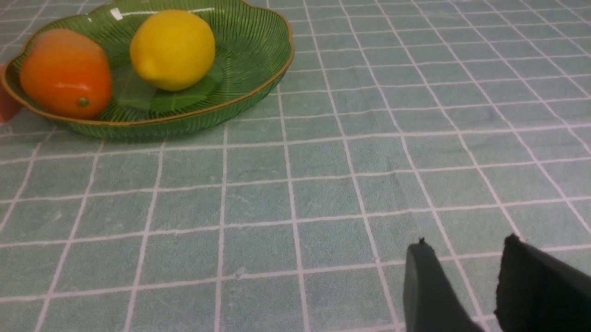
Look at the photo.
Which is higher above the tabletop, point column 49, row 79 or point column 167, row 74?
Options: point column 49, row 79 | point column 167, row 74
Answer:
point column 49, row 79
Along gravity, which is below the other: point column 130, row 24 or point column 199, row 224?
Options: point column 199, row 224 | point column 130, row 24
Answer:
point column 199, row 224
